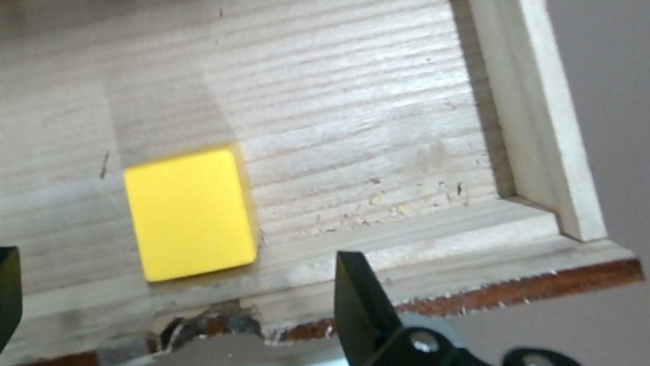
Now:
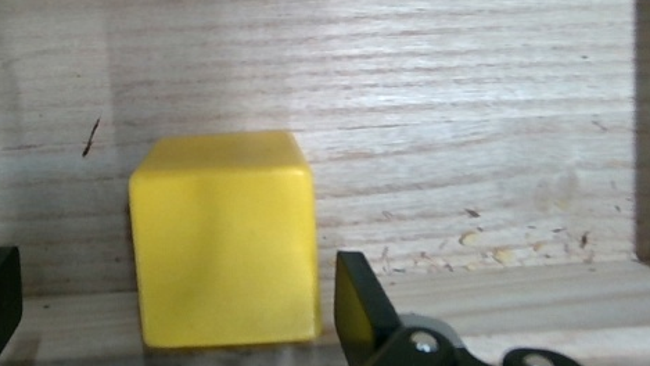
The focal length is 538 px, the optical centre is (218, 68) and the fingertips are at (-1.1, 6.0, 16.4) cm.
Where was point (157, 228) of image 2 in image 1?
[144, 203]
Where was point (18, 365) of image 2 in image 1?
[69, 315]
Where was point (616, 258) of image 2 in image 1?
[485, 199]
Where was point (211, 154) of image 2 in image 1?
[177, 157]
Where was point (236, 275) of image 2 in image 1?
[197, 226]
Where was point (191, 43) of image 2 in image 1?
[163, 91]
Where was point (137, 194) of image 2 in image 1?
[130, 185]
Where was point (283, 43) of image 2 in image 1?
[223, 82]
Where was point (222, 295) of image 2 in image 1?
[191, 241]
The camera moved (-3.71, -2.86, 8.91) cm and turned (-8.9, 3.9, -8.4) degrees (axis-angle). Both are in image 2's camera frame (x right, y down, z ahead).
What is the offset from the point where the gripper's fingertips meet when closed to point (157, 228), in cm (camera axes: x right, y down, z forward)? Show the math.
In image 1: (144, 203)
Lens distortion: small
With the camera's turn undone = (144, 203) rotated by (8.9, -3.9, 8.4) degrees = (96, 104)
Parallax in y = 104 - 228 = -124 px
Pixels from centre = 104 - 68 = 36 px
Depth = (focal length · move down - pixels from centre · move ahead) / parallax = (538 · (-2.86) - 36 · 8.91) / (-124) = (-1538.68 - 320.76) / (-124) = -1859.44 / (-124) = 15.0 cm
Right of the camera = (x - centre x) · depth / focal length = (157 - 218) · 15.0 / 538 = -1.7 cm
Down from the camera = (y - centre y) · depth / focal length = (228 - 68) · 15.0 / 538 = 4.5 cm
Offset = (right, down, depth) - fingertips = (-1.7, 4.5, 15.0) - (-1.1, 6.0, 16.4) = (-0.6, -1.5, -1.4) cm
Between the fingers? maybe
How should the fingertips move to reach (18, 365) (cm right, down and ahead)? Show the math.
In image 1: (69, 315)
Lens distortion: small
With the camera's turn undone = (69, 315) rotated by (8.9, -3.9, 8.4) degrees = (10, 199)
Parallax in y = 199 - 365 = -166 px
Pixels from centre = 199 - 68 = 131 px
Depth = (focal length · move down - pixels from centre · move ahead) / parallax = (538 · (-2.86) - 131 · 8.91) / (-166) = (-1538.68 - 1167.21) / (-166) = -2705.89 / (-166) = 16.3 cm
Right of the camera = (x - centre x) · depth / focal length = (18 - 218) · 16.3 / 538 = -6.1 cm
Down from the camera = (y - centre y) · depth / focal length = (365 - 68) · 16.3 / 538 = 9.0 cm
Offset = (right, down, depth) - fingertips = (-6.1, 9.0, 16.3) - (-1.1, 6.0, 16.4) = (-5.0, 3.0, -0.1) cm
Between the fingers? no
